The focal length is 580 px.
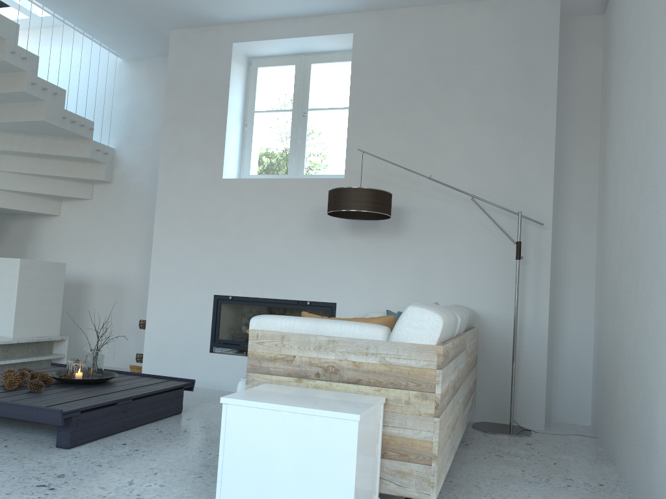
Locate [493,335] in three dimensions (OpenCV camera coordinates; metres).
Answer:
(1.19, 0.58, 4.27)

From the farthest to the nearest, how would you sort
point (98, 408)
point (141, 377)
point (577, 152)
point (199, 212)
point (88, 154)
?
point (88, 154) > point (199, 212) > point (577, 152) > point (141, 377) > point (98, 408)

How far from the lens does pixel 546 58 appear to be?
170 inches

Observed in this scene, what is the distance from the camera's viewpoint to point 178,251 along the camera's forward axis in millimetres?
5139

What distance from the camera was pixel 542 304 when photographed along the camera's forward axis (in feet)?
13.7

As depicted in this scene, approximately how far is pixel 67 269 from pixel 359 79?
3710 mm

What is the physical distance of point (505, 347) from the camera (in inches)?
167

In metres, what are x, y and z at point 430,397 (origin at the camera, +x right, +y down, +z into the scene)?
(0.37, 0.53, 2.16)

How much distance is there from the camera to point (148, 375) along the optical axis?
4.16 metres

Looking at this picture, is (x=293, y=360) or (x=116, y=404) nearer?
(x=293, y=360)

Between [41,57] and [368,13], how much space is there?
3.97 metres

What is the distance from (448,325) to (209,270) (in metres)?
3.06

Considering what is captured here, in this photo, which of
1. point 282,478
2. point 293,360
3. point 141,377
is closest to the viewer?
point 282,478

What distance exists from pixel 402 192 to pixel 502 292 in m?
1.09

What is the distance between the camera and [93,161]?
5.91m

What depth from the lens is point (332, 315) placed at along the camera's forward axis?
4.66 meters

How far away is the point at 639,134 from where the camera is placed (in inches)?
118

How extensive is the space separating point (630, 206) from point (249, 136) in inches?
133

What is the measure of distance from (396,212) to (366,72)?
120 cm

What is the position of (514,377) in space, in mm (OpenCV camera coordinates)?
(1278, 847, 4056)

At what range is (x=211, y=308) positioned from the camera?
16.4ft

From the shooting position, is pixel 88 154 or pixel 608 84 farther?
pixel 88 154

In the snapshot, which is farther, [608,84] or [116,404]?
[608,84]
